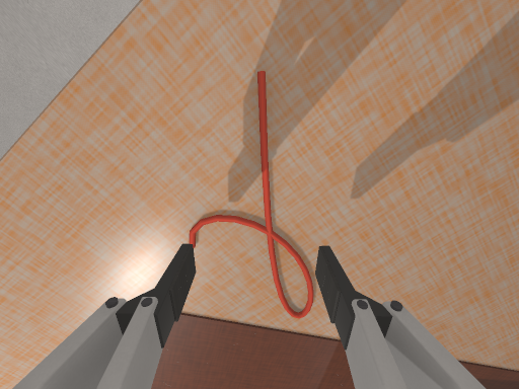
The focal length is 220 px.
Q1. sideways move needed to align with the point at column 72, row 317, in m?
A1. left by 0.172 meters

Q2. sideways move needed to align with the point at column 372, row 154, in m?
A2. right by 0.085 meters

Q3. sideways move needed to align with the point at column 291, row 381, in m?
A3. right by 0.039 meters

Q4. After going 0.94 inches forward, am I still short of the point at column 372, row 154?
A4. yes

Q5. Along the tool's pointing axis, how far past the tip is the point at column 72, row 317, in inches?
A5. 1.2 inches

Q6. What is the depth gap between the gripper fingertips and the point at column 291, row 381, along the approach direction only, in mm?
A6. 32 millimeters

